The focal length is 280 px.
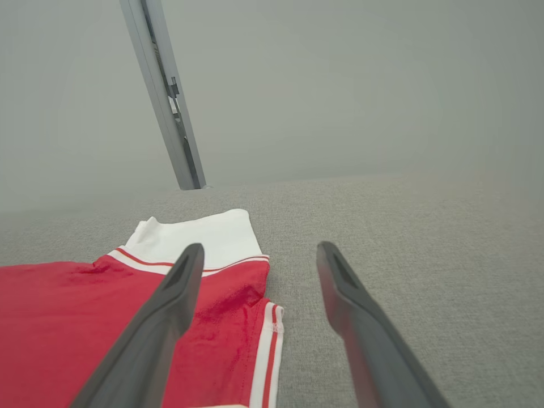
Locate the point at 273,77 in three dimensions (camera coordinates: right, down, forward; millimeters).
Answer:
(3, -260, 596)

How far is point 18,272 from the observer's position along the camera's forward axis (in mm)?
251

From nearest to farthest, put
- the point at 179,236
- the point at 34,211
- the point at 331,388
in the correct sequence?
the point at 331,388 → the point at 179,236 → the point at 34,211

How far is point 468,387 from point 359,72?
1.880 ft

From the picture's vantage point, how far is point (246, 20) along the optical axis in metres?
0.549

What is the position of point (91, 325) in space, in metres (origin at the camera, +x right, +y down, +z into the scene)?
(-0.133, 0.089, 0.190)

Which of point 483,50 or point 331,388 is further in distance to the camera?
point 483,50

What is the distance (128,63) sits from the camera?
1.901 ft

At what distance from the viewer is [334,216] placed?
30.4cm

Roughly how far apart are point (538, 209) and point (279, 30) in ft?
1.641

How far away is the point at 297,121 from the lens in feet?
2.095

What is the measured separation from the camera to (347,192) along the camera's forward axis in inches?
14.18

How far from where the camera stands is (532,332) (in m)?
0.170

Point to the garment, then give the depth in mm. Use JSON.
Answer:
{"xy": [36, 322], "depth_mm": 197}

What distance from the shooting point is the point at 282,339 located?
172 millimetres

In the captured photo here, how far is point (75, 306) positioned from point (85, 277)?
32 mm

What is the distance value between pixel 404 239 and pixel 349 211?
69 mm

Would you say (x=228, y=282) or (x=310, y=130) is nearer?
(x=228, y=282)
